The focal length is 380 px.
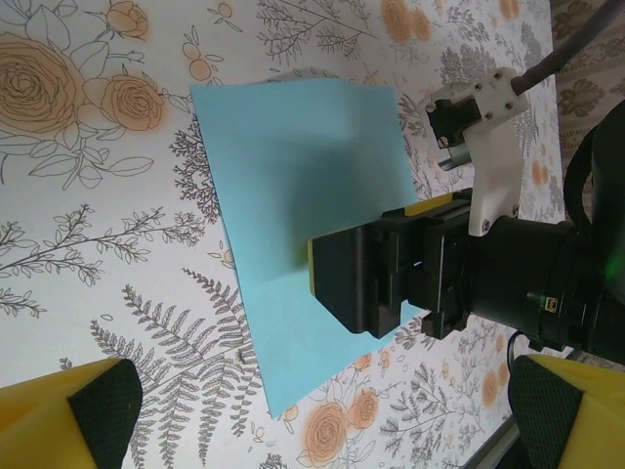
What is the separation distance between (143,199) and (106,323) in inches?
2.32

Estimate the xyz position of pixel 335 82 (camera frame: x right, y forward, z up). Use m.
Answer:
(0.014, 0.277, 0.111)

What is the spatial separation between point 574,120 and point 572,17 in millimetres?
188

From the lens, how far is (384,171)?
312 millimetres

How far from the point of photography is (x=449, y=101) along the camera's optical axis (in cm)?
18.9

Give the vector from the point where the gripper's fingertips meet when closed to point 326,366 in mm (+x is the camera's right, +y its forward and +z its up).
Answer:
(5, 166, -56)

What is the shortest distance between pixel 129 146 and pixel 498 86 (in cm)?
17.7

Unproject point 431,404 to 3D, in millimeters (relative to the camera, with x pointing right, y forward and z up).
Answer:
(105, 346, -154)

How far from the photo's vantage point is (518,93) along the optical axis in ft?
0.57

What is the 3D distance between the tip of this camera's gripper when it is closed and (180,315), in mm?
121

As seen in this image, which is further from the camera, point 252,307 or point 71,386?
point 252,307

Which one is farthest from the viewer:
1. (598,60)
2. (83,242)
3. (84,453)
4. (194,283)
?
(598,60)

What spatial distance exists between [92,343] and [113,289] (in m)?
0.02

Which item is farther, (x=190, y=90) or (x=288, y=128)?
(x=288, y=128)

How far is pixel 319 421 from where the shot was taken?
0.831ft

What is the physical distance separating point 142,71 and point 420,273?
0.17m

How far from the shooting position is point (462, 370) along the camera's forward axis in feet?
1.28

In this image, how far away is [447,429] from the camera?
36.4cm

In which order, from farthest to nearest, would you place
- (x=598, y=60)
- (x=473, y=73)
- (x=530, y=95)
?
(x=598, y=60), (x=530, y=95), (x=473, y=73)

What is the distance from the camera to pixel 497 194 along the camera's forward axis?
19.4cm

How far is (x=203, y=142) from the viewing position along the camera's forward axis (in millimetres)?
205

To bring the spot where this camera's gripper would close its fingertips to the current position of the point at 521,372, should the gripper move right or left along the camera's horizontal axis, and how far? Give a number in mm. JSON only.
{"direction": "right", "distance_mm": 46}

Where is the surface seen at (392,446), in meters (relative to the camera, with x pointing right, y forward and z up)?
(0.061, 0.305, -0.170)

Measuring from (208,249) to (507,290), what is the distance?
0.15m

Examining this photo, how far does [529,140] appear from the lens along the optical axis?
0.56m

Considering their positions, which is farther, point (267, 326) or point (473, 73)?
point (473, 73)

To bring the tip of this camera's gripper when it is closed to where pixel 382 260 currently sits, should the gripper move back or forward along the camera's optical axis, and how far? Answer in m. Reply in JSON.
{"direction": "forward", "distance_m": 0.100}
